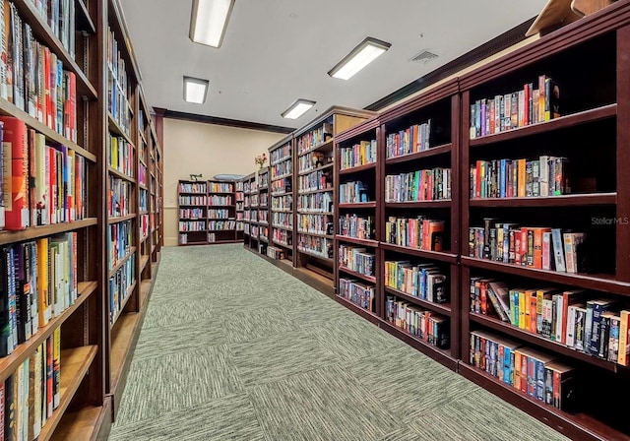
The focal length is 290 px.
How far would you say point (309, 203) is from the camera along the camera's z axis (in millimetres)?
3865

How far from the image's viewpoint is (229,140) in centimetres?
791

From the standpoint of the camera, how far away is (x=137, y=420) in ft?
4.38

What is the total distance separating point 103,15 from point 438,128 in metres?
2.01

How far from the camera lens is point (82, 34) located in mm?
1264

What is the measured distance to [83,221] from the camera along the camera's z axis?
1.10 m

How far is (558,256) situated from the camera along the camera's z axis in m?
1.35

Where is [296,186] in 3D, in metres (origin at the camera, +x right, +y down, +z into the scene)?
(-0.26, -0.48, 4.14)

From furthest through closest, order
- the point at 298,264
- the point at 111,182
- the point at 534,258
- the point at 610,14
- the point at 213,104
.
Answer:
the point at 213,104
the point at 298,264
the point at 111,182
the point at 534,258
the point at 610,14

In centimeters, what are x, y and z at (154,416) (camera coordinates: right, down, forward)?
(-75, 91, 136)

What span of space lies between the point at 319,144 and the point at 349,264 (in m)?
1.51

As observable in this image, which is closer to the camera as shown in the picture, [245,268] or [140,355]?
[140,355]

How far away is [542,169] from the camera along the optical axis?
1.40m

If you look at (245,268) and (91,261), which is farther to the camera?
(245,268)

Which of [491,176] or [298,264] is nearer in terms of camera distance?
[491,176]

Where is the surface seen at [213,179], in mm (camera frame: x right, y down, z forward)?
(-2665, -1069, 7699)

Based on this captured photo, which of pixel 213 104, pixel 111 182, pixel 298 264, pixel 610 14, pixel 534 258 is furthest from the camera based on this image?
pixel 213 104

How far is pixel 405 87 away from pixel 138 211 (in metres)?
4.95

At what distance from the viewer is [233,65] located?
15.4ft

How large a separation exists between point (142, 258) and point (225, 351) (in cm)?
179

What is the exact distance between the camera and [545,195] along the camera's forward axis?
1395mm

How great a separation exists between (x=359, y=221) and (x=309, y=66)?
10.6 feet

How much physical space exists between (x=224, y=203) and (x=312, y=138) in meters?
4.68
